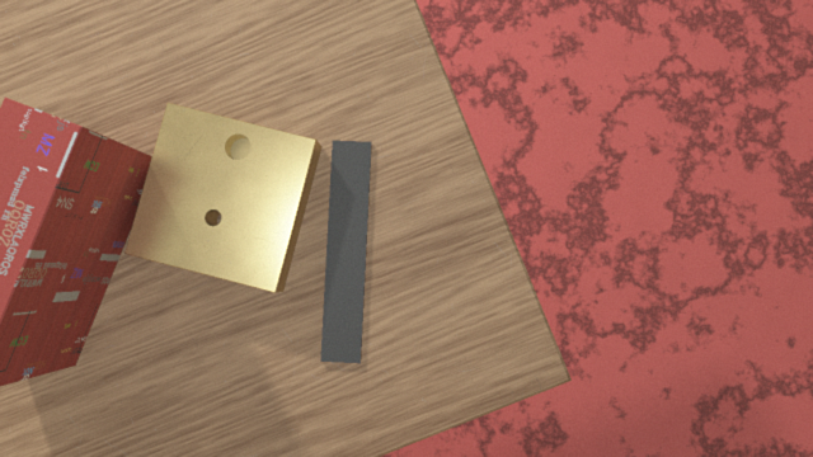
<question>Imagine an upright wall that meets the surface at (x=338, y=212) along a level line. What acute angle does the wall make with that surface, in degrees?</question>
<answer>90</answer>
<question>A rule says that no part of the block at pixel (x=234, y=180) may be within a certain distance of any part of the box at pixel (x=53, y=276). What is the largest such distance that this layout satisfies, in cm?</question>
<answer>0.5</answer>
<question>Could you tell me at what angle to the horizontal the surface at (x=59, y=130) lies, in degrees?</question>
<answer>0</answer>
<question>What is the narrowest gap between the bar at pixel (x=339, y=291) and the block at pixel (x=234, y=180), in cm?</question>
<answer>0.7</answer>
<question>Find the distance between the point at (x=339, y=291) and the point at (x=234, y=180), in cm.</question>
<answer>9.8</answer>
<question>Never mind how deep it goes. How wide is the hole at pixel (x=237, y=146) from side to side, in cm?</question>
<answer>1.7</answer>
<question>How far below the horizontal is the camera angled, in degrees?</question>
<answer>86</answer>
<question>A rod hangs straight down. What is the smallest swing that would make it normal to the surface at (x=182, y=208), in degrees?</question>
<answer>0</answer>
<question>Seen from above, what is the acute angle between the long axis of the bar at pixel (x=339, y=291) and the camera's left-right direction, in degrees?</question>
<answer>87</answer>
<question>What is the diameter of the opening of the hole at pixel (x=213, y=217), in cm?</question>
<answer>1.1</answer>
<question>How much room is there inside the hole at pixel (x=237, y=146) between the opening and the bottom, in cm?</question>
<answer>1.3</answer>
